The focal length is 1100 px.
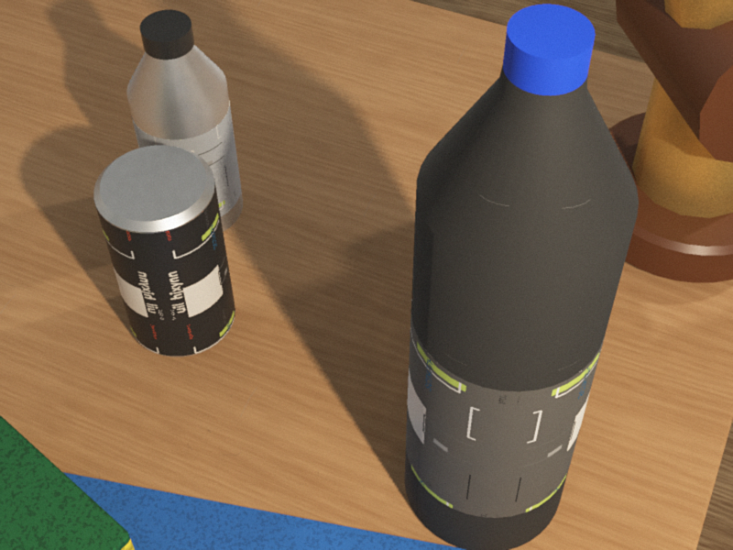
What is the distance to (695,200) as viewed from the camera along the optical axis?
2.249 ft

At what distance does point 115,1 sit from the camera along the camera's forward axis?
90.1 cm

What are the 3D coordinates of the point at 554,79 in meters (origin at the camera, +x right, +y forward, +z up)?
(0.064, 0.372, 0.067)

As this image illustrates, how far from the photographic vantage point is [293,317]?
2.267ft

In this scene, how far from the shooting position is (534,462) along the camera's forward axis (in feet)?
1.701

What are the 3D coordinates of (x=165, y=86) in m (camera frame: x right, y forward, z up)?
(-0.118, 0.645, 0.111)

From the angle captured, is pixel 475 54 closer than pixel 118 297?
No

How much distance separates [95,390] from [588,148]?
1.229ft

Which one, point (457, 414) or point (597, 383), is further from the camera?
point (597, 383)

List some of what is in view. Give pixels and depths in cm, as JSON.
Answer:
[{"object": "bottle", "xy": [512, 289], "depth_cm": 41.5}]

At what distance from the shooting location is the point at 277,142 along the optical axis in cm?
79.3

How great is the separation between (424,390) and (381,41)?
432 mm

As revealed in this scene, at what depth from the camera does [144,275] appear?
23.95 inches

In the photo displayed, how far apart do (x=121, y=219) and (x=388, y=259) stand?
0.662 feet

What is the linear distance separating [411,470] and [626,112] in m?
0.365

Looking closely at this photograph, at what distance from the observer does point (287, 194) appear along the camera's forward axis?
29.89 inches

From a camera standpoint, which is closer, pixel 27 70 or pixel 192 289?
pixel 192 289

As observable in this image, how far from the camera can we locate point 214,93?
0.660 metres
